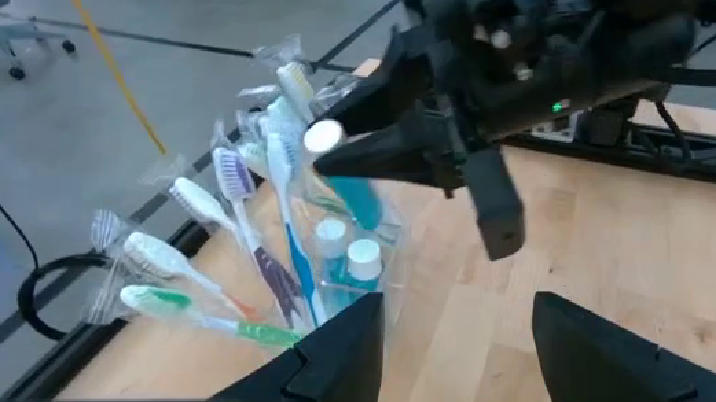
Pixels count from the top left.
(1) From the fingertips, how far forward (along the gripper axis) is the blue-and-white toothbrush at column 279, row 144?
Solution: About 14.9 centimeters.
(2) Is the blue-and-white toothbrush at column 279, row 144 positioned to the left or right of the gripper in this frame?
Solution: Left.
